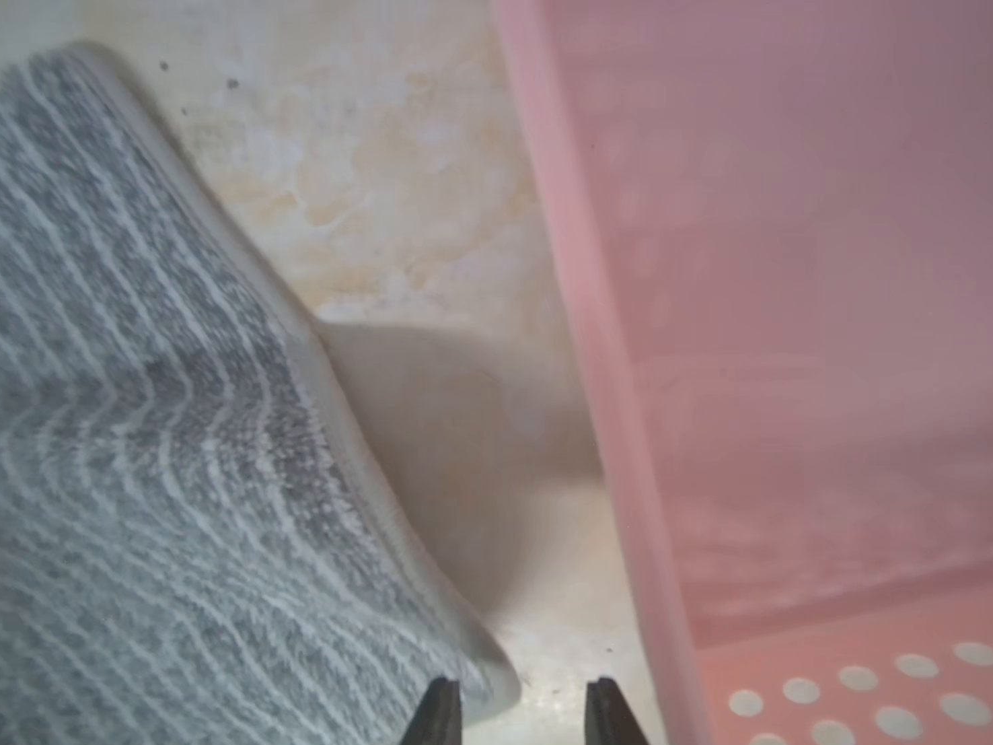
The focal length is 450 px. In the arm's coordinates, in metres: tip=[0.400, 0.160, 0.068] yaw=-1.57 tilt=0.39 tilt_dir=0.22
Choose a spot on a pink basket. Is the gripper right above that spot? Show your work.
Pink basket: pixel (870, 203)
Spot straight below the gripper: (555, 566)
Offset right in the picture ~ 0.088 m
Offset up in the picture ~ 0.103 m
Picture right, in the arm's axes = (cos(yaw), sin(yaw)) = (cos(-1.57), sin(-1.57)) = (0.001, -1.000)
Picture up, in the arm's axes = (-sin(yaw), cos(yaw)) = (1.000, 0.001)
Move = offset right * picture right + offset up * picture up = 0.088 * (0.001, -1.000) + 0.103 * (1.000, 0.001) = (0.103, -0.088) m
Goal = tip + move = (0.400, 0.160) + (0.103, -0.088) = (0.503, 0.072) m
Length of the move = sqrt(0.103**2 + (-0.088)**2) = 0.135 m
Lined up (within 0.02 m)? 0.135 >= 0.02, so no
